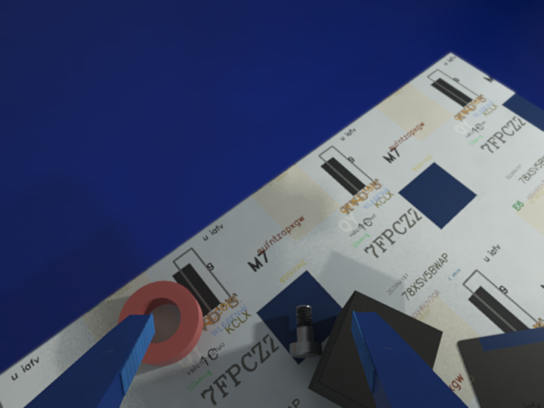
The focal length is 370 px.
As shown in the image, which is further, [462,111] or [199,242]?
[462,111]

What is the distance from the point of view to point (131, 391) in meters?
0.261

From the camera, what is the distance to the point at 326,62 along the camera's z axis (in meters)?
1.311

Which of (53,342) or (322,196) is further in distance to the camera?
(322,196)

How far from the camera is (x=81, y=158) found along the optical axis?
1110 mm

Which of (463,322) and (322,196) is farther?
(322,196)

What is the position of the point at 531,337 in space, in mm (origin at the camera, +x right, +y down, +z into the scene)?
(195, 100, 277)

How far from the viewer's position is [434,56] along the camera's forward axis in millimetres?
1326

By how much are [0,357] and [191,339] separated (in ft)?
2.774

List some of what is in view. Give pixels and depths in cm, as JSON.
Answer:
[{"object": "block", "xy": [346, 359], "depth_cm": 20.8}, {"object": "card", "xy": [506, 368], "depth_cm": 26.7}, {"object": "bolt", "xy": [304, 335], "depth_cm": 26.3}]

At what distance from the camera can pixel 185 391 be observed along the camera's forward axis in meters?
0.261

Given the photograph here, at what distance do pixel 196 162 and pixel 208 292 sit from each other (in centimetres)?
84.9

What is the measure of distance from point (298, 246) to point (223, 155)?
0.838 meters

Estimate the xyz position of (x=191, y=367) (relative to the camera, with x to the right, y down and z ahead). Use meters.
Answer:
(-0.058, 0.119, 0.268)

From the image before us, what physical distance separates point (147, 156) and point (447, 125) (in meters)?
0.921

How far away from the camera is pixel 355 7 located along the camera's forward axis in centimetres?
146.5

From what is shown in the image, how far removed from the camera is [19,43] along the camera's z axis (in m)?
1.363

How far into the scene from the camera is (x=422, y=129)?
37.6cm
